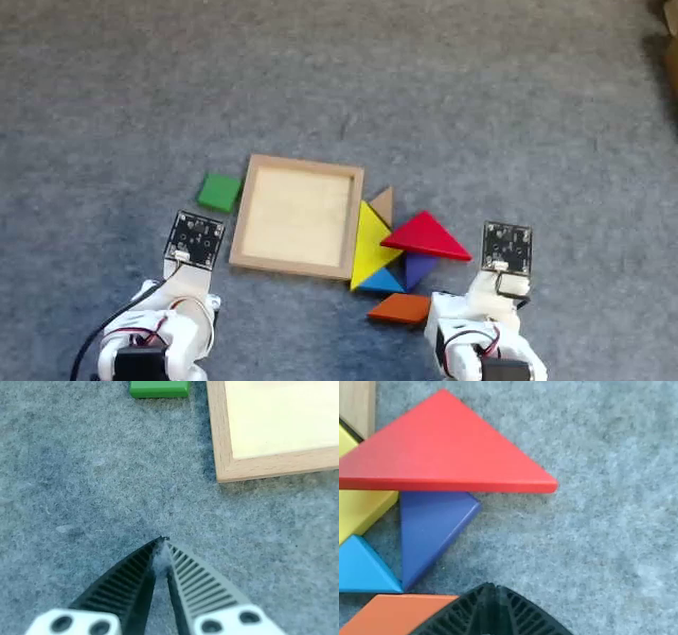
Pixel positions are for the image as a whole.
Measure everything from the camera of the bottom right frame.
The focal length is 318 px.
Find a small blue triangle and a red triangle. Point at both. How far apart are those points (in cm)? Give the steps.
Small blue triangle: pixel (348, 568), depth ≈ 13.3 cm
Red triangle: pixel (433, 451), depth ≈ 12.9 cm
Offset across the image ≈ 6.0 cm
Depth offset = 13.3 - 12.9 = 0.4 cm
Total distance = √(offset across the image² + depth offset²) = √(6.0² + 0.4²) = 6.0 cm
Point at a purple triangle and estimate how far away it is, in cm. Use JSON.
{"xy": [430, 527], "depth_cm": 13.2}
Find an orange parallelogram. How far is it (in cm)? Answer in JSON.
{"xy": [383, 625], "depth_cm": 12.7}
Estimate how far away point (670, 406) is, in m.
0.143
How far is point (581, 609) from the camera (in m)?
0.134
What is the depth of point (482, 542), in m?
0.140
